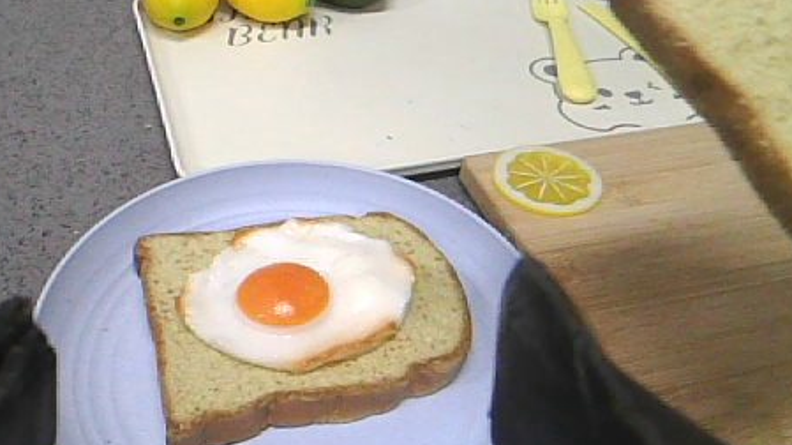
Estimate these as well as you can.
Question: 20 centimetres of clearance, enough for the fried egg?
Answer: yes

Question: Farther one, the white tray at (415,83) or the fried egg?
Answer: the white tray

